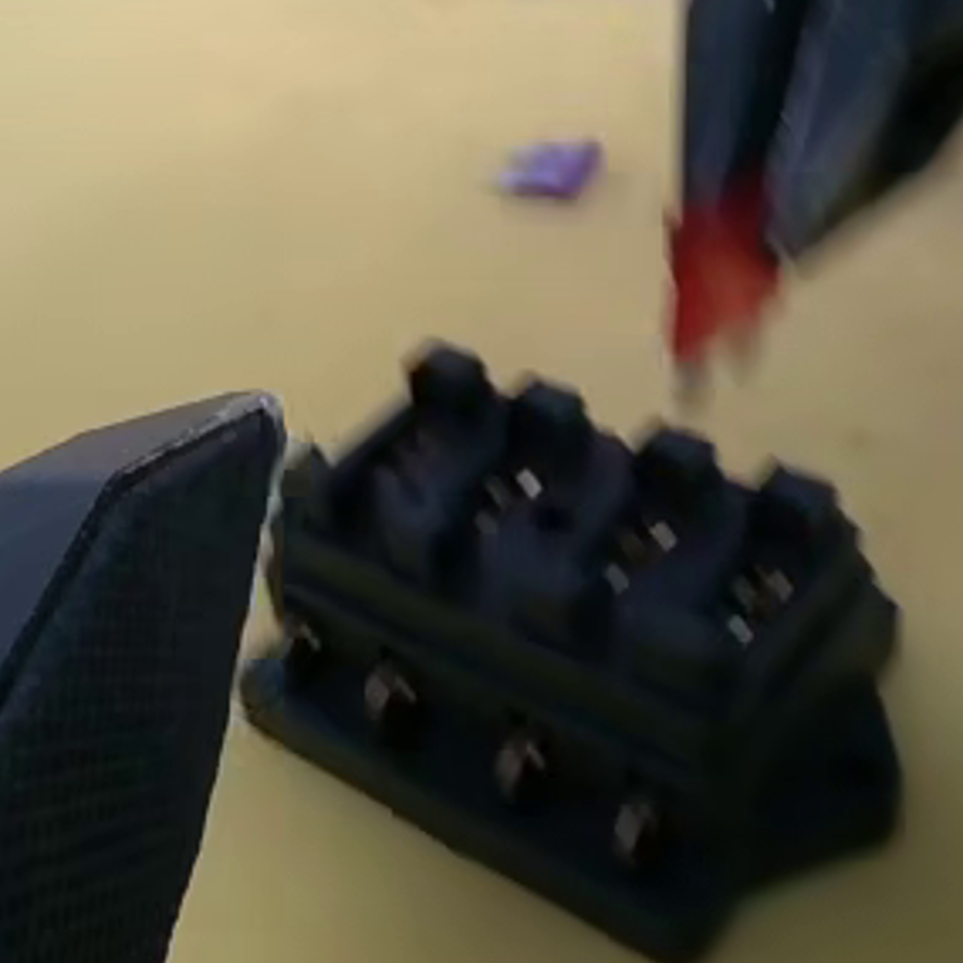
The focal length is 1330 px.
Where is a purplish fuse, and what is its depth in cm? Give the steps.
Position in the image: (545, 167)
Endpoints: (501, 170), (596, 170)
Apparent size = 596 − 501 = 95 px
True size ≈ 2.0 cm
Depth = focal length × true size / apparent size = 1330 × 2.0 / 95 = 28.0 cm
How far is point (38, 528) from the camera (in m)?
0.071
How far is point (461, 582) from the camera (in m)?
0.149
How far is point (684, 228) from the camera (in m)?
0.111
